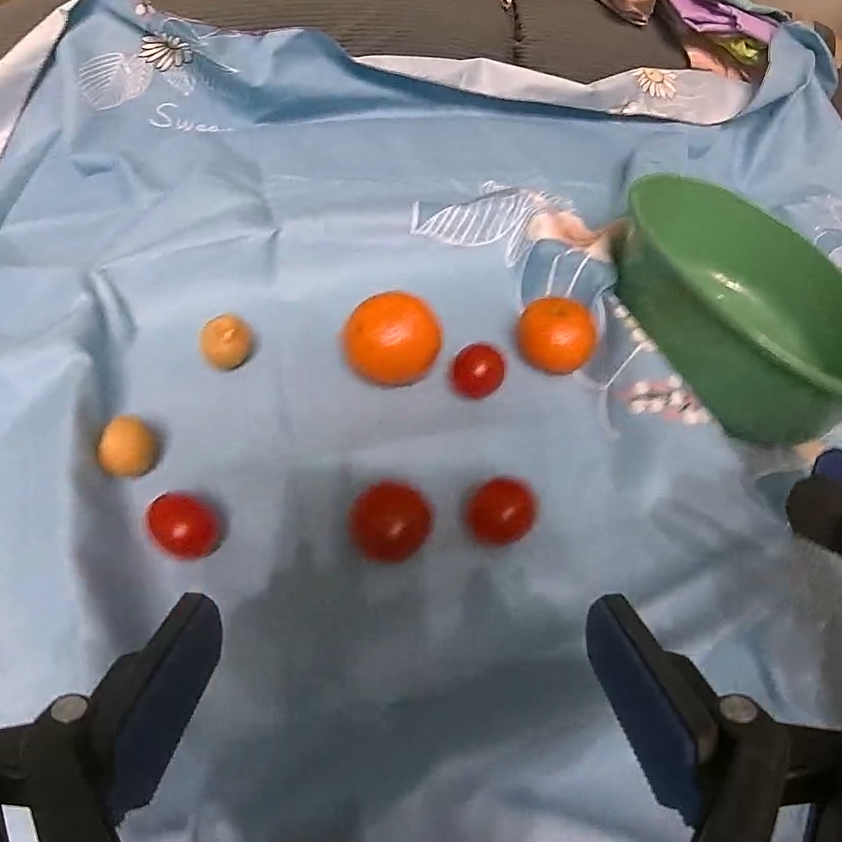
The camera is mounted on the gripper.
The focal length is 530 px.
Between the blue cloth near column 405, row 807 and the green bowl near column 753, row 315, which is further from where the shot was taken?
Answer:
green bowl
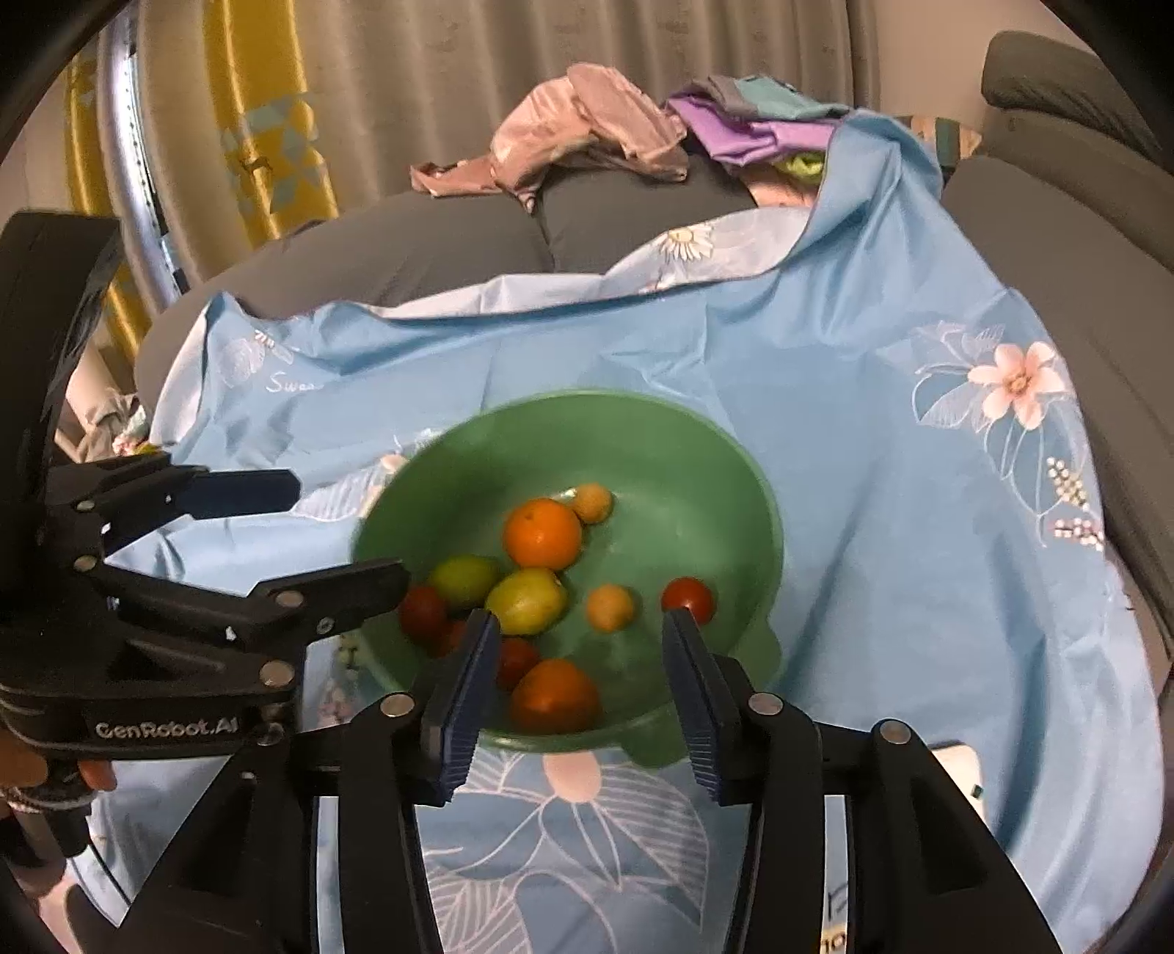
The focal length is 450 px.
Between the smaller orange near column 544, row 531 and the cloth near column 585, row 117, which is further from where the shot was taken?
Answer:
cloth
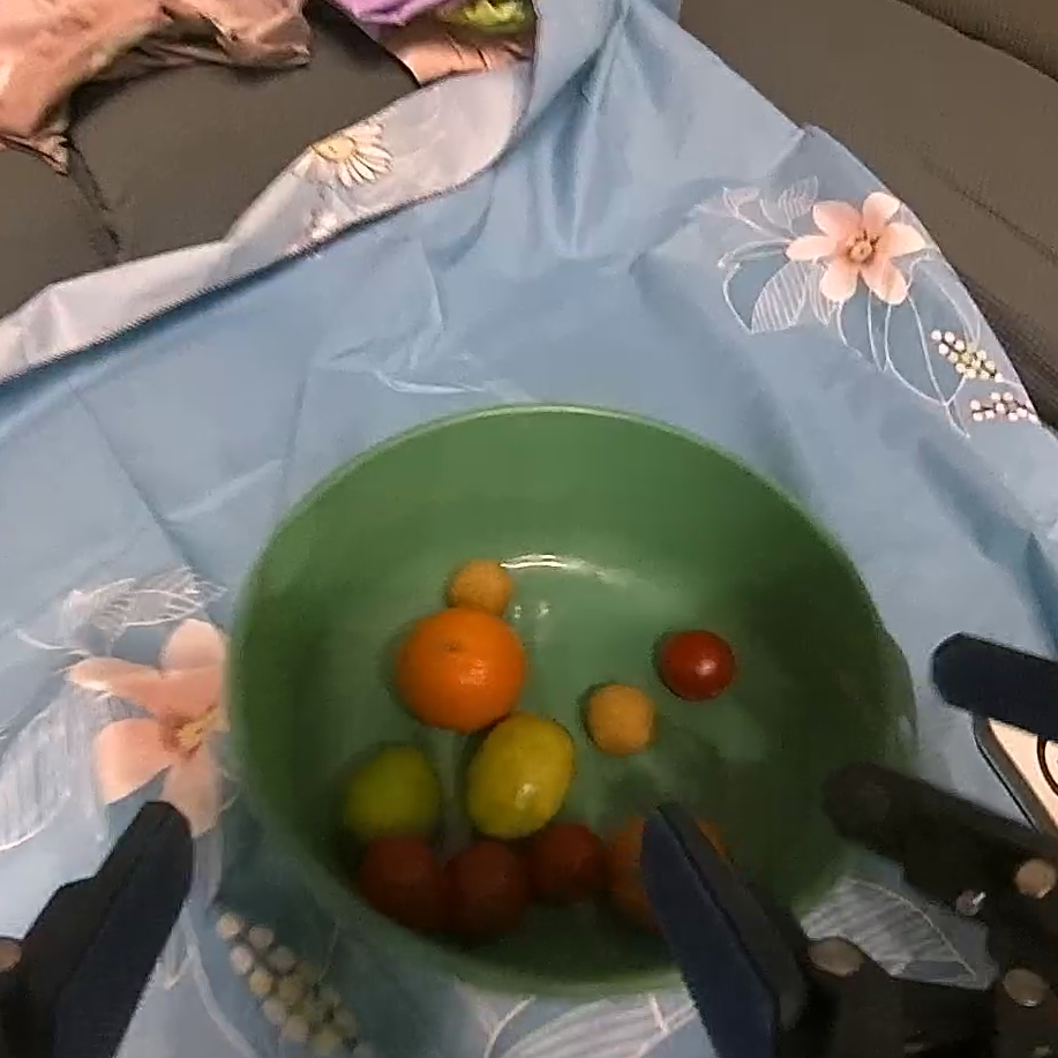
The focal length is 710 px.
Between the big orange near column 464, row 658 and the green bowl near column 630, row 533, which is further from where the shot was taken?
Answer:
green bowl
